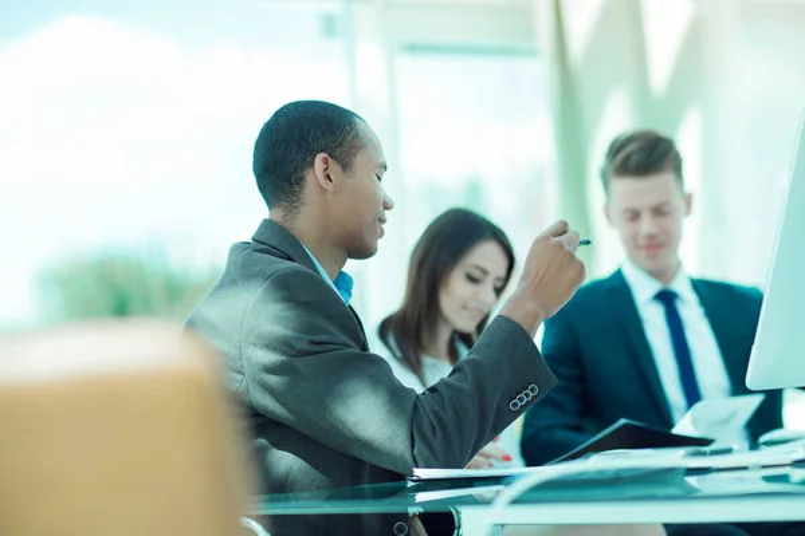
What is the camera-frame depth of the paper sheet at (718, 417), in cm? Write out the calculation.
Edges: (671, 432), (764, 394)
Real size across the view ≈ 19.0 cm
Size in pixels = √((764 - 671)² + (432 - 394)²) = 100 px
Focal length ≈ 1120 px
Depth = focal length × real size / size in pixels = 1120 × 19.0 / 100 = 212.8 cm
